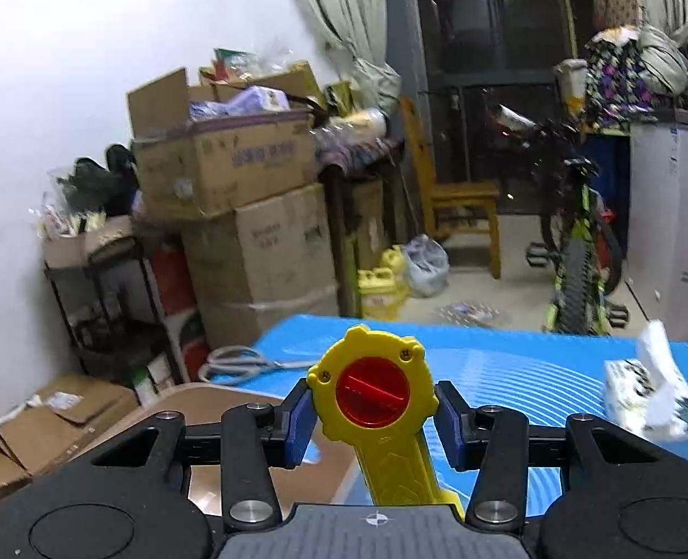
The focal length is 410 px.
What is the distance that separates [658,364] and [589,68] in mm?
2046

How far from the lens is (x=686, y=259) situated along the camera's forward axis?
3.493 ft

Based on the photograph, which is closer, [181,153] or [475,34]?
[181,153]

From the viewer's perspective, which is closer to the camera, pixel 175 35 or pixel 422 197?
pixel 175 35

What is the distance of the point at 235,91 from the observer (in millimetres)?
1218

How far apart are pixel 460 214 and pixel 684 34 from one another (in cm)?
160.7

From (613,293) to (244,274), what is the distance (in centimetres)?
157.9

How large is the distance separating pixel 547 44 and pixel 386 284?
2370mm

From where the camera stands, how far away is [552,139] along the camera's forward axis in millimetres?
1336

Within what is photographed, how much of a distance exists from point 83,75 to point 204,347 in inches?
42.90

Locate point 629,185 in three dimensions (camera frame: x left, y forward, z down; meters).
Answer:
(-1.392, 1.658, -0.482)

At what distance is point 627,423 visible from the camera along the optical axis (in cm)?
30.5

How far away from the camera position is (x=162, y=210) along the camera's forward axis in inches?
40.42

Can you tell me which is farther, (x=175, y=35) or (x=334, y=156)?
(x=175, y=35)

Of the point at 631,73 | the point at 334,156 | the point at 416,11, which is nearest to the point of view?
the point at 334,156

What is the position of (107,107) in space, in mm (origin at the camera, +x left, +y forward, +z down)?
(889, 1268, -641)

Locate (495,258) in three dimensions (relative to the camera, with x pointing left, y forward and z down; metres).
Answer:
(-0.755, 1.990, -0.109)

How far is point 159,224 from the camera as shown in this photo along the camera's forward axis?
115.9 centimetres

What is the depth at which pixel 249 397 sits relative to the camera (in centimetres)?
33.2

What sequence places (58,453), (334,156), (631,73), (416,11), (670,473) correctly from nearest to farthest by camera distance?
(670,473)
(58,453)
(334,156)
(631,73)
(416,11)

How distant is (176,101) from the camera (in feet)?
2.866

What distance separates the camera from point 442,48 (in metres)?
2.775

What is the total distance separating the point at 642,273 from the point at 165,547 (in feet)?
6.258
